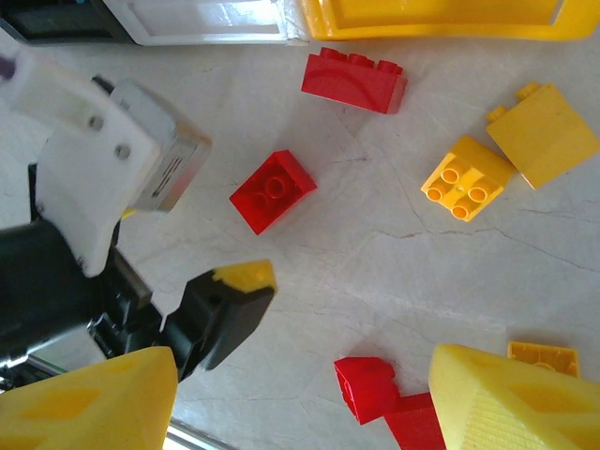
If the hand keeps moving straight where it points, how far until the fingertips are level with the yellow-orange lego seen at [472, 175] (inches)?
4.1 in
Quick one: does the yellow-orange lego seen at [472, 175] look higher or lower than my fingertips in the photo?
higher
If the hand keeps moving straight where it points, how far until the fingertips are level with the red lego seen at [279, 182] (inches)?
5.9 in
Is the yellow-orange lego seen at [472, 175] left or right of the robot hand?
right
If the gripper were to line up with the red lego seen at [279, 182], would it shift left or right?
left
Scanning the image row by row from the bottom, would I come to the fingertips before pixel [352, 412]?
no
